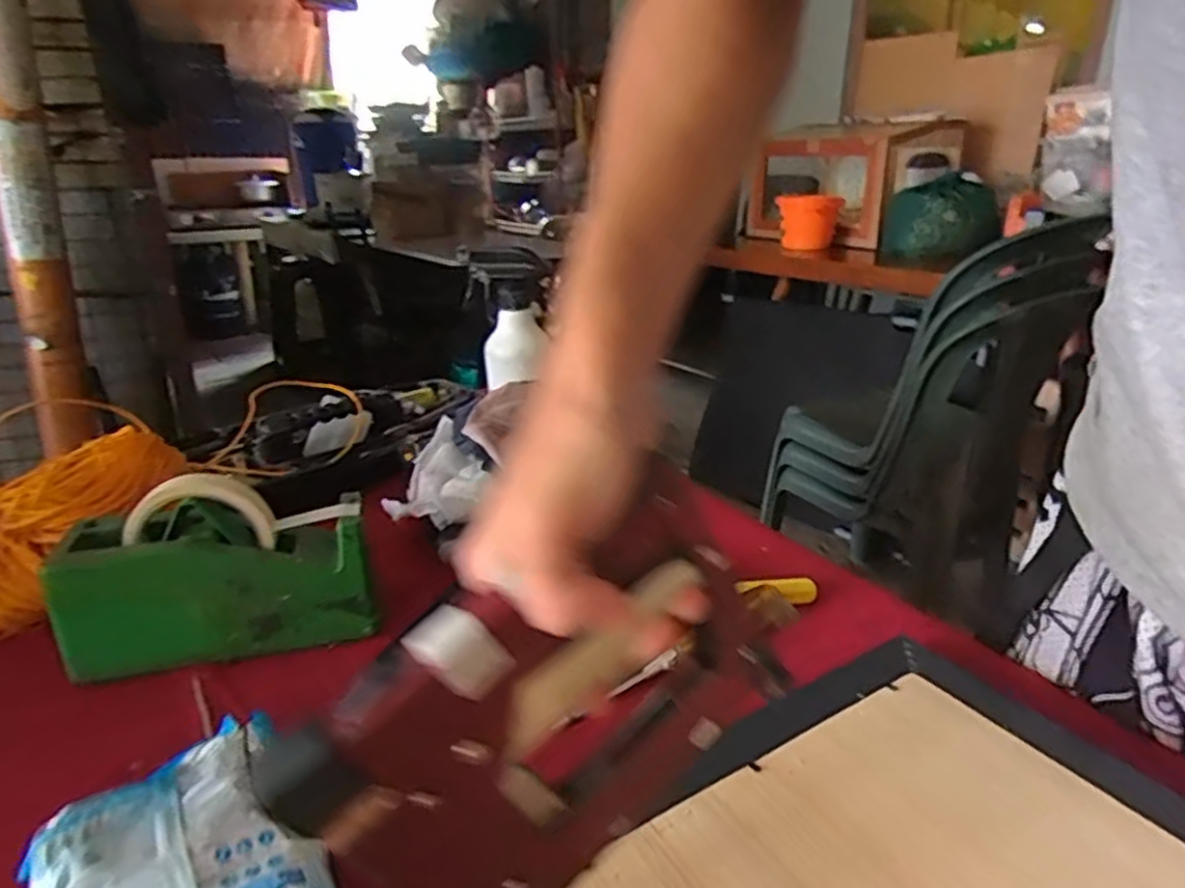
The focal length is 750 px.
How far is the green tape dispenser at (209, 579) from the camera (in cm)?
53.3
